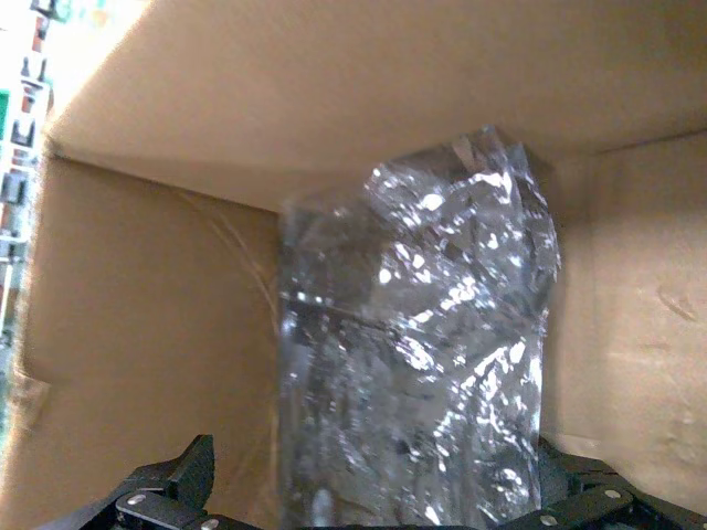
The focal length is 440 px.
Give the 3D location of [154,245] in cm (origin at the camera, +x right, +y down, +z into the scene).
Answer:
(-10.3, -0.9, 22.6)

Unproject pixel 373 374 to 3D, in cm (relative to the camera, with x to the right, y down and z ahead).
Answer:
(1.2, 5.9, 22.9)

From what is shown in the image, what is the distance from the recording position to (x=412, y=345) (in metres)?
0.216

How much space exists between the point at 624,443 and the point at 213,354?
0.202m

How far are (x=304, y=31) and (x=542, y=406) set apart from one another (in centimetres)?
17.5

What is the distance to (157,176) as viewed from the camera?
0.725 feet

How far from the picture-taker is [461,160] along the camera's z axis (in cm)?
18.3

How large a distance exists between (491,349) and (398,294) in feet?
0.176

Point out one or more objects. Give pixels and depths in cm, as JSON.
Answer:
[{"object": "bag", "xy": [420, 366], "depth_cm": 21.3}]

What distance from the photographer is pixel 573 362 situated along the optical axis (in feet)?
0.599

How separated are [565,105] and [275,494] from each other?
0.259 m

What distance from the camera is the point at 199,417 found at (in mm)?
237

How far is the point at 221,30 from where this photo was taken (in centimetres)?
11.7

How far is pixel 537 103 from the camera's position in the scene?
0.485ft

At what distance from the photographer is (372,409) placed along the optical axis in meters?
0.227

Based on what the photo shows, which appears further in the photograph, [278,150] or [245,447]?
[245,447]

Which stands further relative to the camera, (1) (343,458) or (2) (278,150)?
(1) (343,458)

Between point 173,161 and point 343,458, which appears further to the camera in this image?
point 343,458
